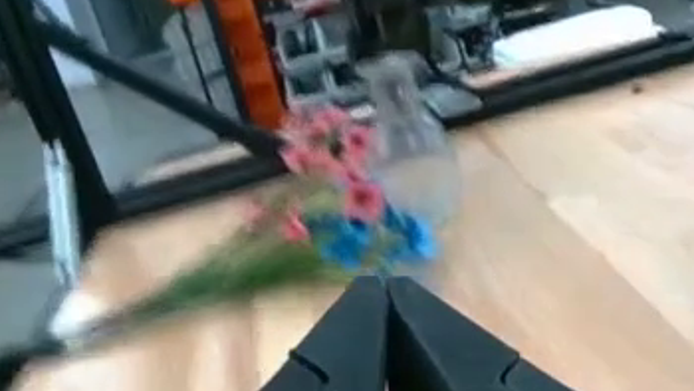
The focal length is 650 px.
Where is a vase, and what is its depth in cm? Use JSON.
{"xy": [413, 155], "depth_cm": 50.5}
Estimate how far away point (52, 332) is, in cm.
52.5
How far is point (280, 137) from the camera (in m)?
0.672
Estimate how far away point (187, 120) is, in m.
0.685
